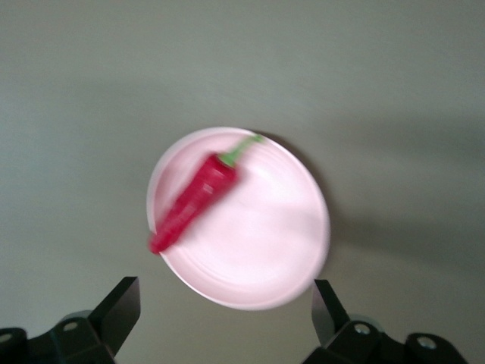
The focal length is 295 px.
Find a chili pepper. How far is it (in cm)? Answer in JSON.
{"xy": [193, 201], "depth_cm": 29.9}
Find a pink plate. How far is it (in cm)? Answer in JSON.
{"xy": [272, 250], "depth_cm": 31.9}
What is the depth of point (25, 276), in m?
0.474
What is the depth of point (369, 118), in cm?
26.7
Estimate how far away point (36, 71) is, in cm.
37.4
